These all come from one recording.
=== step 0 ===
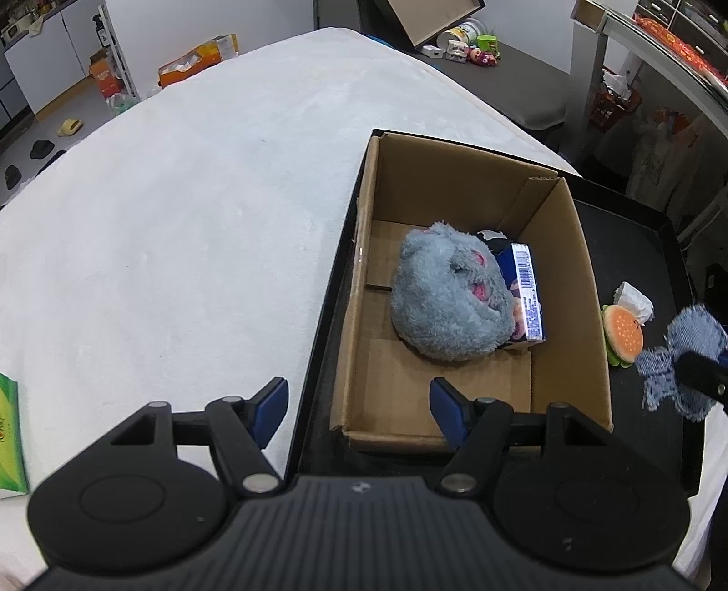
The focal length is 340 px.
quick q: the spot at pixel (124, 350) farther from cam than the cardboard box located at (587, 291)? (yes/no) yes
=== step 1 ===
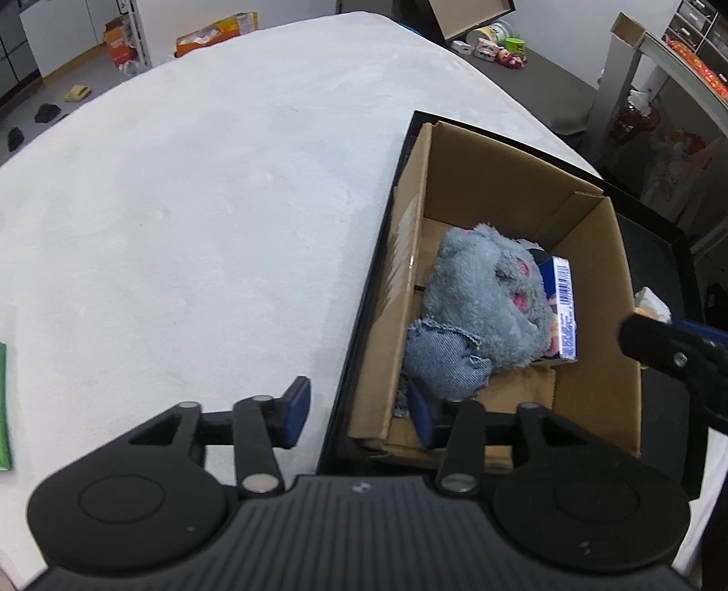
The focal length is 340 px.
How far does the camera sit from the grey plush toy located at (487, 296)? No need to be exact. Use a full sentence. In camera coordinates, the grey plush toy located at (487, 296) has a depth of 7 in.
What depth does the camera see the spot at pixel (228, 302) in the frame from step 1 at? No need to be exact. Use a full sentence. Relative to the camera, the spot at pixel (228, 302) in the frame from step 1 sits at a depth of 9 in.
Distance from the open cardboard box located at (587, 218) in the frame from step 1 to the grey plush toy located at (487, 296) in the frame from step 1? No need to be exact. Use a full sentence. The vector from the grey plush toy located at (487, 296) in the frame from step 1 to the open cardboard box located at (587, 218) in the frame from step 1 has a length of 5 in.
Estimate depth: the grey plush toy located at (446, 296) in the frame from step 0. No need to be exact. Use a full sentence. Along the camera's viewing axis, the grey plush toy located at (446, 296) in the frame from step 0 is 8 in out.
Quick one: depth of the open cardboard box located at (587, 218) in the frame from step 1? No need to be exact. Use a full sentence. From where the picture was taken, the open cardboard box located at (587, 218) in the frame from step 1 is about 8 in away.
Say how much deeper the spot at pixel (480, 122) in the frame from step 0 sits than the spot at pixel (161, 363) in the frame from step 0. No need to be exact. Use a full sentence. The depth of the spot at pixel (480, 122) in the frame from step 0 exceeds that of the spot at pixel (161, 363) in the frame from step 0 by 6 in.
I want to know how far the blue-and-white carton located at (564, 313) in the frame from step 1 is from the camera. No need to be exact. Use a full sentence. Looking through the camera, the blue-and-white carton located at (564, 313) in the frame from step 1 is about 7 in away.
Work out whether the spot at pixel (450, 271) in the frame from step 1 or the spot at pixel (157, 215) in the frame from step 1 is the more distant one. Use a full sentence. Depth comparison of the spot at pixel (450, 271) in the frame from step 1 and the spot at pixel (157, 215) in the frame from step 1: the farther is the spot at pixel (157, 215) in the frame from step 1.
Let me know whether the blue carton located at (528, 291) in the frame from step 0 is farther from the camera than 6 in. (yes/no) yes
